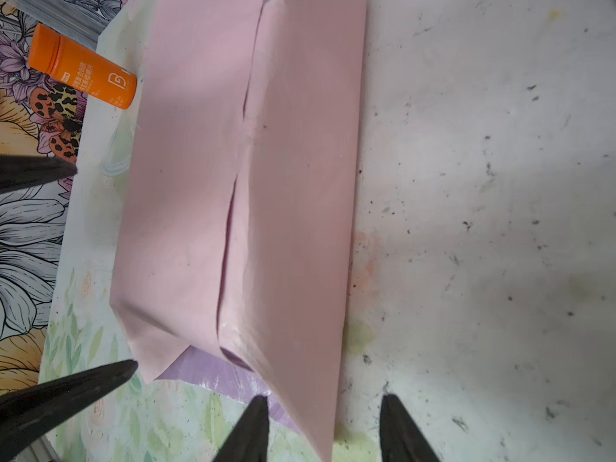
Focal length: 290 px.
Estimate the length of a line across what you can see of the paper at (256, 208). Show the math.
True size ~ 14.1 cm
Edges: (128, 196), (352, 217)
Size in pixels = sqrt((352 - 128)**2 + (217 - 196)**2) = 225 px
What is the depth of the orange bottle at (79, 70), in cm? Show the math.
True size ~ 5.1 cm
Edges: (72, 86), (90, 50)
Size in pixels = sqrt((90 - 72)**2 + (86 - 50)**2) = 40 px
Distance = focal length * true size / size in pixels = 290 * 5.1 / 40 = 37.0 cm
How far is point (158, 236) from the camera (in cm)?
15.8
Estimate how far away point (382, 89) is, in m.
0.180
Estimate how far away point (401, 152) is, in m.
0.167
